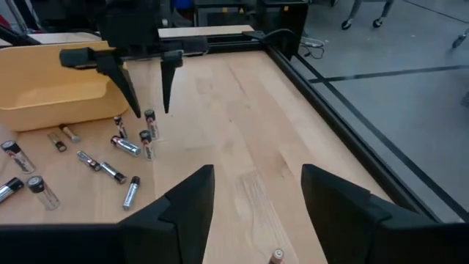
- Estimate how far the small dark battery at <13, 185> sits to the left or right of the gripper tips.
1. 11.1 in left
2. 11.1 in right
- 1.
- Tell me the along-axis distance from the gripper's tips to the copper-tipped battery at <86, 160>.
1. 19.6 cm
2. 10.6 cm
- 1.
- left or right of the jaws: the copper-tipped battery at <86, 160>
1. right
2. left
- 2.
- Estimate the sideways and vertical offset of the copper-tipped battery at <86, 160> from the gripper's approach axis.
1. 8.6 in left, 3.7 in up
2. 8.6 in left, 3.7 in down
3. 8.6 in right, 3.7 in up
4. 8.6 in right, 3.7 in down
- 2.
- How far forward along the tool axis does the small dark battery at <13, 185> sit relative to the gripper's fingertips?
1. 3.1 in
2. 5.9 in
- 2.
